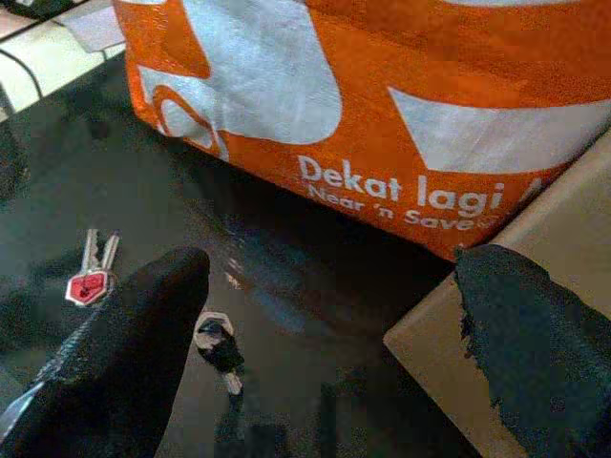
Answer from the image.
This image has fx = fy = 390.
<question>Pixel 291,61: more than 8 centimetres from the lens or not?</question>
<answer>yes</answer>
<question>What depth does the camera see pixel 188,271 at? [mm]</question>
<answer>85 millimetres</answer>
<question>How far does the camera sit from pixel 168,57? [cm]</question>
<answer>20 centimetres</answer>
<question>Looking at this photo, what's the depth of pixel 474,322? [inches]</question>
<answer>4 inches</answer>
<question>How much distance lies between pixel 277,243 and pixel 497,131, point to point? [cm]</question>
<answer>13 centimetres</answer>
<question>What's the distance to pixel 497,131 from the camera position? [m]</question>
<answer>0.14 metres</answer>
